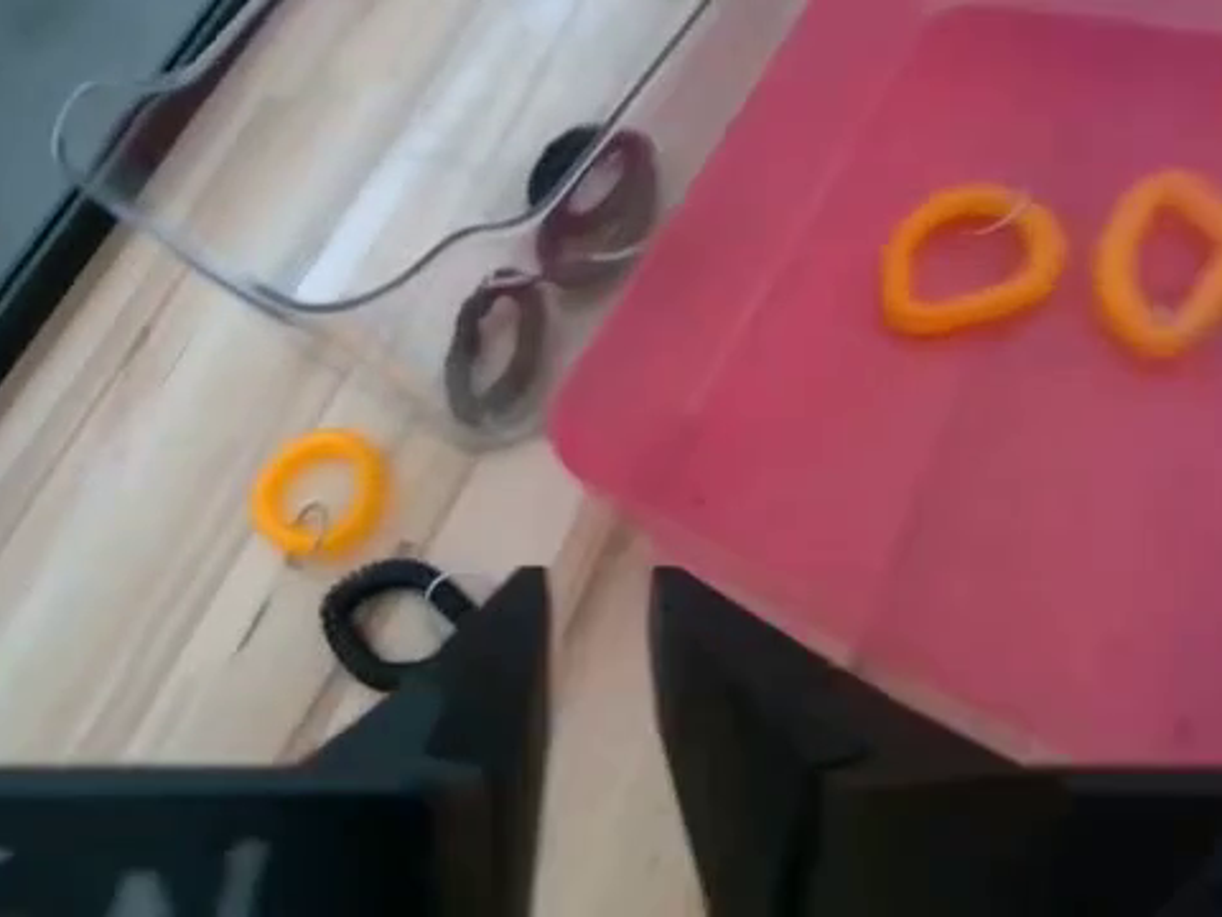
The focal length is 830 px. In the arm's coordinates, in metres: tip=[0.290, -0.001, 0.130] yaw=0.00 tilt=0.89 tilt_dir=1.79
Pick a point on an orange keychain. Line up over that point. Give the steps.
Orange keychain: pixel (1174, 189)
Spot straight below the gripper: (702, 772)
Gap right in the picture ≈ 0.163 m
Gap up in the picture ≈ 0.160 m
Picture right, in the arm's axes = (cos(yaw), sin(yaw)) = (cos(0.00), sin(0.00)) = (1.000, 0.000)
Picture up, in the arm's axes = (-sin(yaw), cos(yaw)) = (0.000, 1.000)
Move = gap right × picture right + gap up × picture up = 0.163 × (1.000, 0.000) + 0.160 × (0.000, 1.000) = (0.163, 0.160) m
New position = tip + move = (0.290, -0.001) + (0.163, 0.160) = (0.453, 0.159) m
Length of the move = √(0.163² + 0.160²) = 0.228 m
Already lined up (within 0.02 m)? 0.228 ≥ 0.02, so no
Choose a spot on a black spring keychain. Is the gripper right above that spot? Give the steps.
Black spring keychain: pixel (400, 574)
Spot straight below the gripper: (702, 772)
Gap right in the picture ≈ -0.093 m
Gap up in the picture ≈ 0.068 m
Picture right, in the arm's axes = (cos(yaw), sin(yaw)) = (cos(0.00), sin(0.00)) = (1.000, 0.000)
Picture up, in the arm's axes = (-sin(yaw), cos(yaw)) = (0.000, 1.000)
Move = gap right × picture right + gap up × picture up = -0.093 × (1.000, 0.000) + 0.068 × (0.000, 1.000) = (-0.093, 0.068) m
New position = tip + move = (0.290, -0.001) + (-0.093, 0.068) = (0.197, 0.067) m
Length of the move = √((-0.093)² + 0.068²) = 0.115 m
Lined up (within 0.02 m)? 0.115 ≥ 0.02, so no
